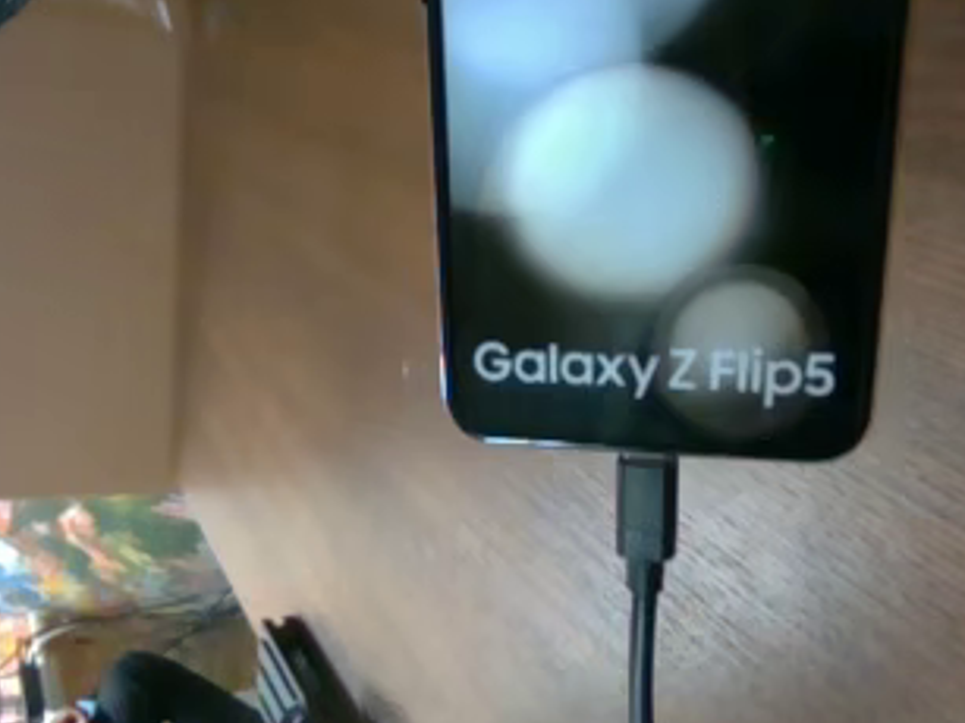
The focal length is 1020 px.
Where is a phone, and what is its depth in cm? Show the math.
Position in the image: (667, 45)
Opposite edges: (438, 187), (891, 187)
Size in pixels = 891 - 438 = 453 px
Physical size ~ 7.0 cm
Depth = focal length * physical size / size in pixels = 1020 * 7.0 / 453 = 15.8 cm
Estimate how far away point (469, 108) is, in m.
0.161
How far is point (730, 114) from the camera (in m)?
0.152
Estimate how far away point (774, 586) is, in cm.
25.7
